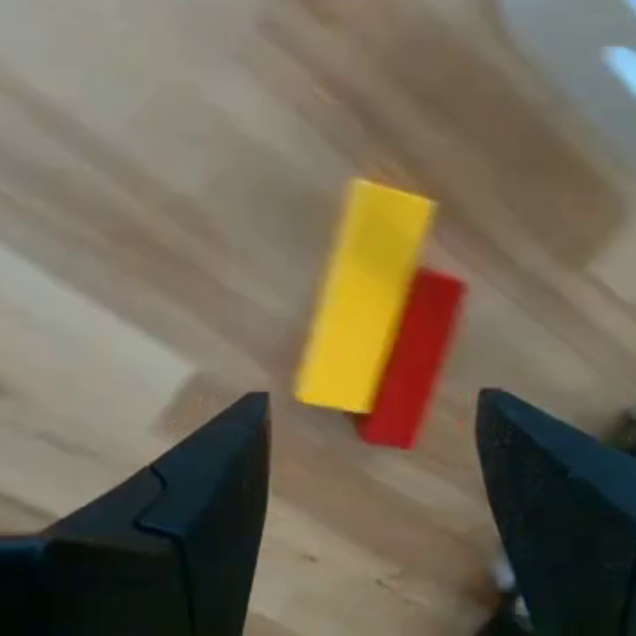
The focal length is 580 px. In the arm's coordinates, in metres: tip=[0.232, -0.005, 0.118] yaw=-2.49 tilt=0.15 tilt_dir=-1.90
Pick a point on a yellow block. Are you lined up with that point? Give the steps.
Yellow block: pixel (365, 295)
Where the gripper would land: (311, 270)
Gap right in the image ≈ 0.021 m
Gap up in the image ≈ -0.009 m
Image right, in the arm's axes = (cos(yaw), sin(yaw)) = (cos(-2.49), sin(-2.49)) = (-0.795, -0.606)
Image up, in the arm's axes = (-sin(yaw), cos(yaw)) = (0.606, -0.795)
Move = gap right × image right + gap up × image up = 0.021 × (-0.795, -0.606) + (-0.009) × (0.606, -0.795) = (-0.022, -0.006) m
Target = tip + move = (0.232, -0.005) + (-0.022, -0.006) = (0.210, -0.011) m
Length of the move = √((-0.022)² + (-0.006)²) = 0.023 m
Lined up (within 0.02 m)? 0.023 ≥ 0.02, so no
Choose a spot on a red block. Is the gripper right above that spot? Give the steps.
Red block: pixel (412, 360)
Where the gripper would land: (311, 270)
Gap right in the image ≈ 0.041 m
Gap up in the image ≈ -0.036 m
Image right, in the arm's axes = (cos(yaw), sin(yaw)) = (cos(-2.49), sin(-2.49)) = (-0.795, -0.606)
Image up, in the arm's axes = (-sin(yaw), cos(yaw)) = (0.606, -0.795)
Move = gap right × image right + gap up × image up = 0.041 × (-0.795, -0.606) + (-0.036) × (0.606, -0.795) = (-0.054, 0.004) m
Target = tip + move = (0.232, -0.005) + (-0.054, 0.004) = (0.178, -0.001) m
Length of the move = √((-0.054)² + 0.004²) = 0.054 m
Lined up (within 0.02 m)? 0.054 ≥ 0.02, so no
